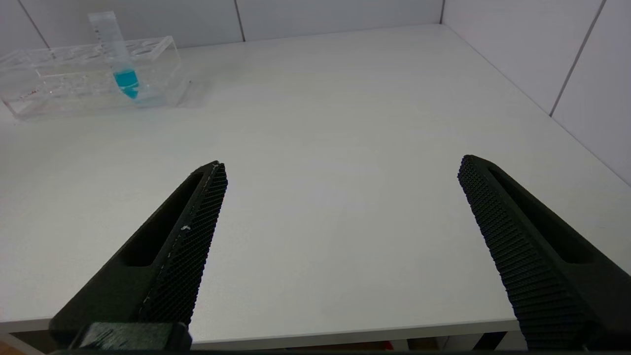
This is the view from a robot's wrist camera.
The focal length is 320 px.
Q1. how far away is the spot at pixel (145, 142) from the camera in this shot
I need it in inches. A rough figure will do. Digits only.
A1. 17

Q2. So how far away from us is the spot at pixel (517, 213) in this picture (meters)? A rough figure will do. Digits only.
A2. 0.09

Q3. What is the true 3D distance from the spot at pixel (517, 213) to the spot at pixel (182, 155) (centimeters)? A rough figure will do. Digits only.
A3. 38

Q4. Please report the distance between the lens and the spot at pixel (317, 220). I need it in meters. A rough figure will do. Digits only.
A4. 0.31

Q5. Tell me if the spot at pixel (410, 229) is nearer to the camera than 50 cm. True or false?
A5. true

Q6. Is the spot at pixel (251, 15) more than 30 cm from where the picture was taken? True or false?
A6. true

